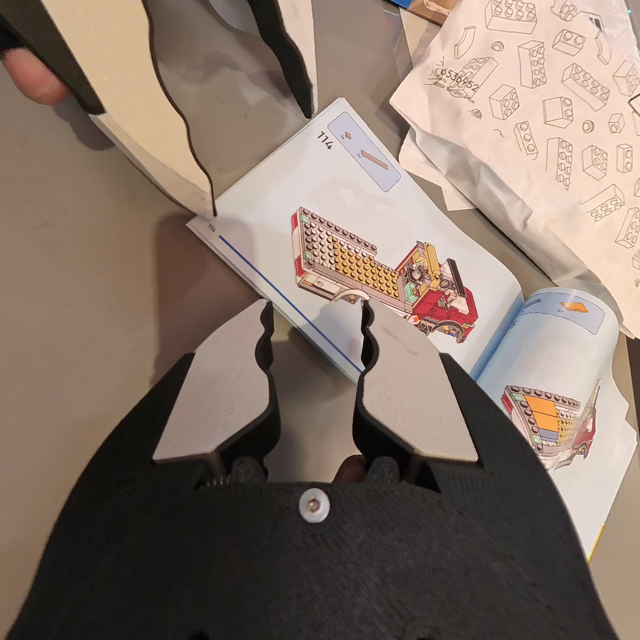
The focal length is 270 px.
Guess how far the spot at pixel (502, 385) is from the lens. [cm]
15.2
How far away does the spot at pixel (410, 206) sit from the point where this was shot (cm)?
17.9
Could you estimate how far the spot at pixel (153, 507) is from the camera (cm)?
5.3
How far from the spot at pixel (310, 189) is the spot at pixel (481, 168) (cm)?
10.5
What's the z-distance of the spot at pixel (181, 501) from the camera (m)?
0.051
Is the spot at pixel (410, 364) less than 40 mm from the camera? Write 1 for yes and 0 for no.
0
